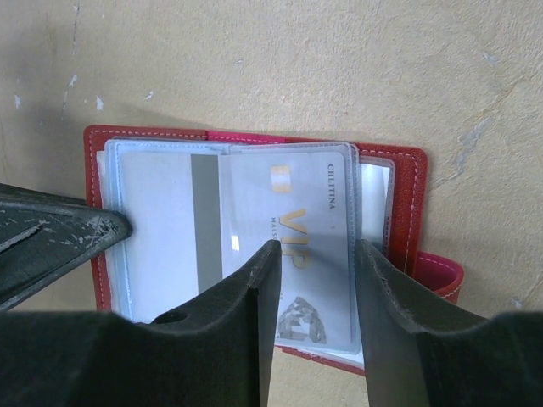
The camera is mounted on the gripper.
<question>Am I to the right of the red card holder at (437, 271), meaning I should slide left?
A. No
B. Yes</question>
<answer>A.</answer>
